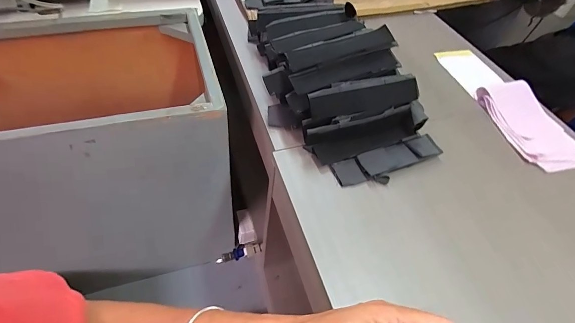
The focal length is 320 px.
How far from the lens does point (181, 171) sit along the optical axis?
705 millimetres

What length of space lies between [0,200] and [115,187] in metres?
0.199

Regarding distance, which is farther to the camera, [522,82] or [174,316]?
[522,82]

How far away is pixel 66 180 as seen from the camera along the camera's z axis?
0.616 metres

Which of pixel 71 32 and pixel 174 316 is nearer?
pixel 174 316

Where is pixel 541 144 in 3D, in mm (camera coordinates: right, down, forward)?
(477, -33, 622)

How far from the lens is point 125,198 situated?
0.700 m

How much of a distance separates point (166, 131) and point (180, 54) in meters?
0.365

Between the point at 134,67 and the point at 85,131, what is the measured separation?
0.404 m

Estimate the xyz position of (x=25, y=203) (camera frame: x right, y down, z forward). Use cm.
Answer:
(-52.4, 8.2, 61.8)

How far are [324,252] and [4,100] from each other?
0.942 m

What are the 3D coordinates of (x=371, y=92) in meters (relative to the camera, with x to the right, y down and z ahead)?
(0.138, -0.115, 0.526)

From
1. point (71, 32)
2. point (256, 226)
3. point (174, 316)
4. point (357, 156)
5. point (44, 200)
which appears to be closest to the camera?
point (174, 316)

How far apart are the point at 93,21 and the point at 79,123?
1.303 ft

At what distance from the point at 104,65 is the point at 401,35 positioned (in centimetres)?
81.2

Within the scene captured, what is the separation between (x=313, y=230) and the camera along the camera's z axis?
0.589 m

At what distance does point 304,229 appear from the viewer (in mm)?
589

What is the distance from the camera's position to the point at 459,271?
1.865 ft

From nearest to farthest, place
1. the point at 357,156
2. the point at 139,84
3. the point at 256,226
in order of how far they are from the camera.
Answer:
1. the point at 357,156
2. the point at 139,84
3. the point at 256,226

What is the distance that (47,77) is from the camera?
83.0 cm

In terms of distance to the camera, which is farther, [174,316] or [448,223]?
[448,223]

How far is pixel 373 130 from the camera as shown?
53.9cm

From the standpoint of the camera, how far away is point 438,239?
57.9 centimetres
